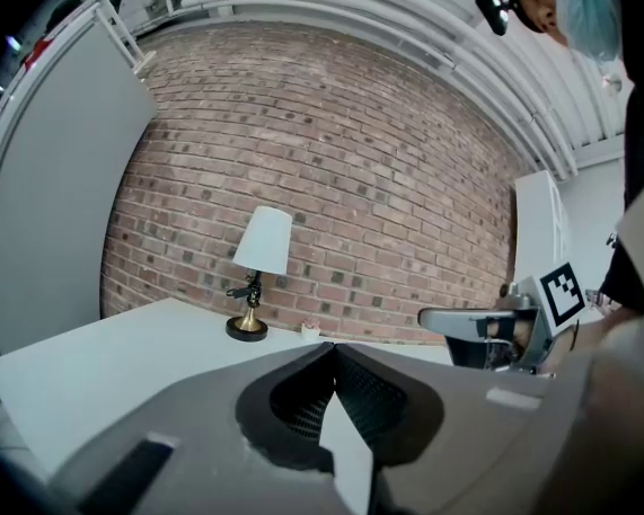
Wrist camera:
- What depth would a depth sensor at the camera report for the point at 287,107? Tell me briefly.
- Around 0.579 m.
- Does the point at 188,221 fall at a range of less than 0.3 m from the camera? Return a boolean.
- false
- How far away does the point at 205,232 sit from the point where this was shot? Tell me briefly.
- About 0.547 m from the camera.
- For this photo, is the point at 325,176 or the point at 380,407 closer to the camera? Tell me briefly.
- The point at 380,407 is nearer.
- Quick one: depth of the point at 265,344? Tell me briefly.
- The camera is 0.453 m from the point at 265,344.
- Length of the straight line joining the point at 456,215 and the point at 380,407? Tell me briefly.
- Just about 0.926 m.
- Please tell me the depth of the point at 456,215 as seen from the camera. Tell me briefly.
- The camera is 0.681 m from the point at 456,215.
